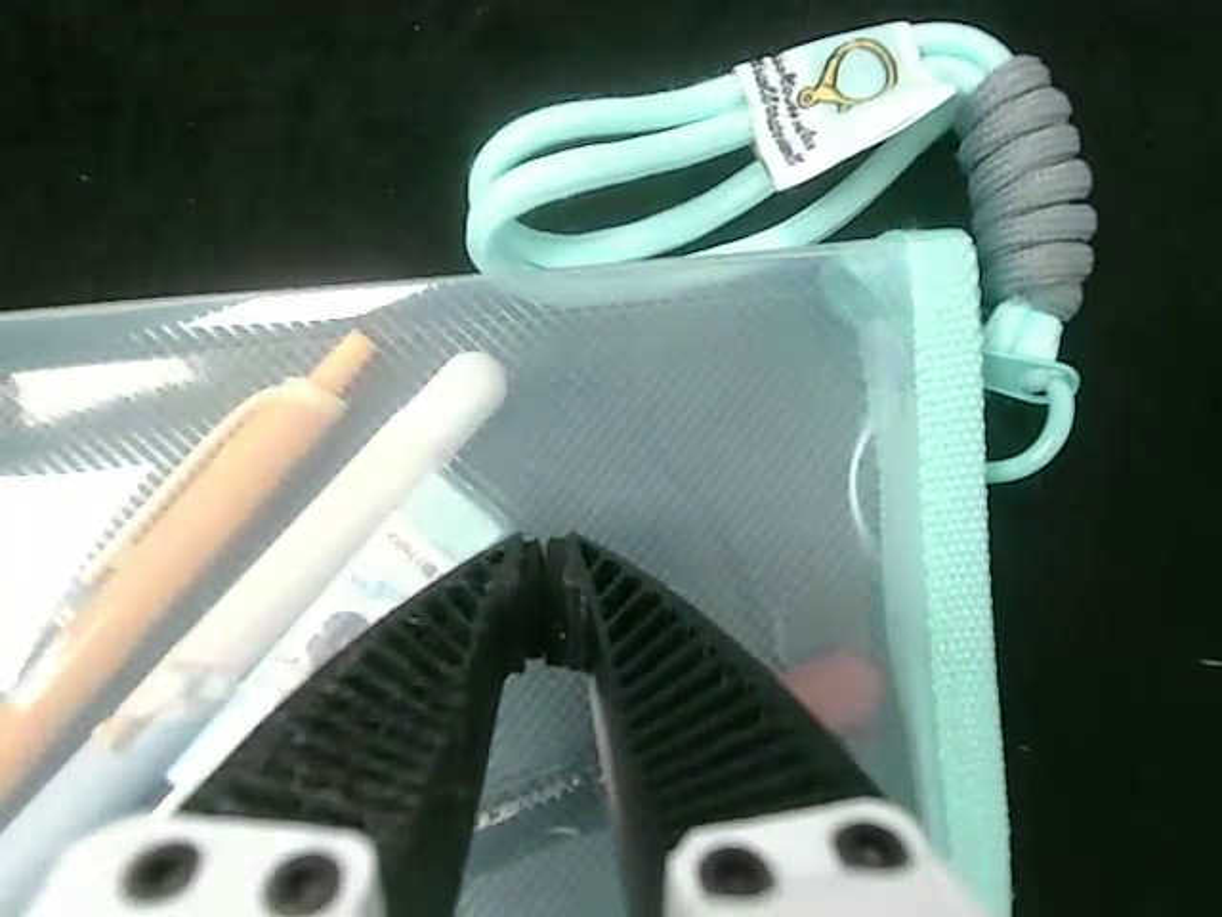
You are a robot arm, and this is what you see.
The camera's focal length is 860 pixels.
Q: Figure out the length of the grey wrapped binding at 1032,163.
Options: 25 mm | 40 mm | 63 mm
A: 40 mm
